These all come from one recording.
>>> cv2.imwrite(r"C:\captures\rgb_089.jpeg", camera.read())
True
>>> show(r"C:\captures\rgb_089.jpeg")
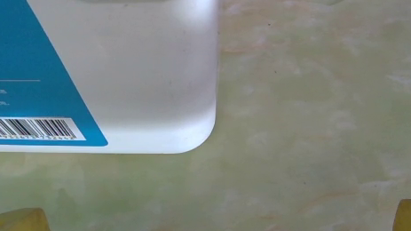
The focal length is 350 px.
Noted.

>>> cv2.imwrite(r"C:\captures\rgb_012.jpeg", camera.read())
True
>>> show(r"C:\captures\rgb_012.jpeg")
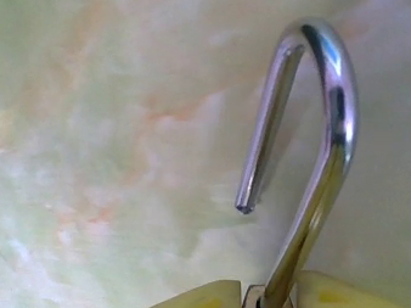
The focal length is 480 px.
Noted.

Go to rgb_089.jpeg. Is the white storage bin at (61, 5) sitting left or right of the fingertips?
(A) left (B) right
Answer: A
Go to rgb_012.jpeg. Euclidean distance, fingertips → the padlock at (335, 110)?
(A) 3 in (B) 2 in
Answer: B
